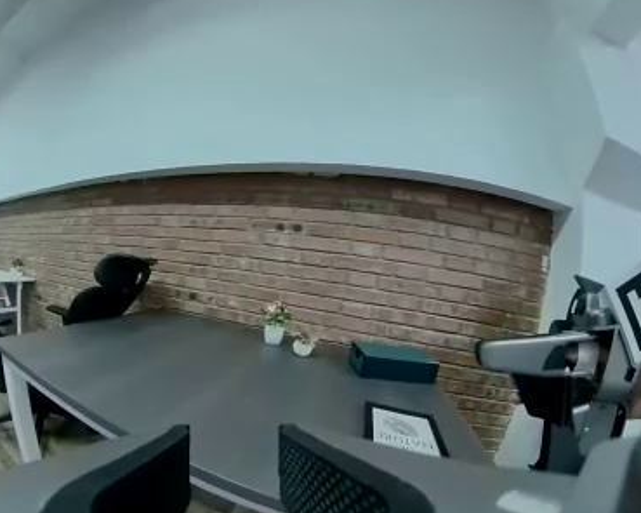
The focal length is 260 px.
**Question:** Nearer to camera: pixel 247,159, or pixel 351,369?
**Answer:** Pixel 351,369

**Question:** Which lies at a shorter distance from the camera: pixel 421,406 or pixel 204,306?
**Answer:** Pixel 421,406

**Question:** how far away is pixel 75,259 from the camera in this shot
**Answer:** 1162 millimeters

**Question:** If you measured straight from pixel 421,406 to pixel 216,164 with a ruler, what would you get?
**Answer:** 1056 millimeters

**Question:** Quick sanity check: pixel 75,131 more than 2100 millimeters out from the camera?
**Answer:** Nope

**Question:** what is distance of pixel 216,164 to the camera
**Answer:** 987 millimeters

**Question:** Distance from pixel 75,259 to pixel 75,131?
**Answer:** 814 millimeters

